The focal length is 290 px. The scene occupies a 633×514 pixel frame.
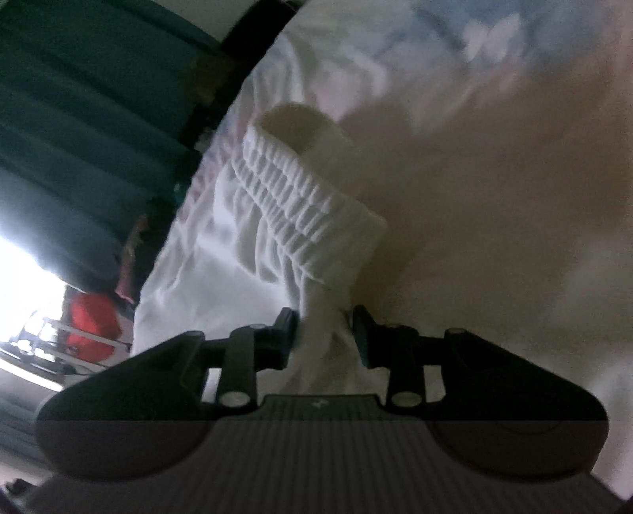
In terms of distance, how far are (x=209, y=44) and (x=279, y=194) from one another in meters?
1.934

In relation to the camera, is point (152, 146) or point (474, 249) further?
point (152, 146)

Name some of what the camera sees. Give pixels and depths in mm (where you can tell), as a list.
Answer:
- white garment [323, 340]
- elastic ribbed waistband [293, 206]: 135 mm

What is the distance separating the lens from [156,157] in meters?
1.403

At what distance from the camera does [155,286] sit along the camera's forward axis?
1.217 ft

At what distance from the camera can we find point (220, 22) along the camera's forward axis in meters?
1.246

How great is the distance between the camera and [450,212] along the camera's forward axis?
18.0cm

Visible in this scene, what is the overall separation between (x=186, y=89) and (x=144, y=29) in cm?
54.6

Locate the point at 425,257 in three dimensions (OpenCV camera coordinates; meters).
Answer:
(0.066, 0.005, 0.181)

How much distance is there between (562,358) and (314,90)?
421 millimetres

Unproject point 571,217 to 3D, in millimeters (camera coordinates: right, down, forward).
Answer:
(143, -18, 123)

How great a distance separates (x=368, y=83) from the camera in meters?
0.287

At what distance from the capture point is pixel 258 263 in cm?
16.8

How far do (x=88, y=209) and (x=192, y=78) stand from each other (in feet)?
3.186

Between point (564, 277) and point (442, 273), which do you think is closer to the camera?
point (564, 277)

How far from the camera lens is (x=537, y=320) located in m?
0.124

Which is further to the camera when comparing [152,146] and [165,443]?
[152,146]

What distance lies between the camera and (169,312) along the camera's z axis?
30.3cm
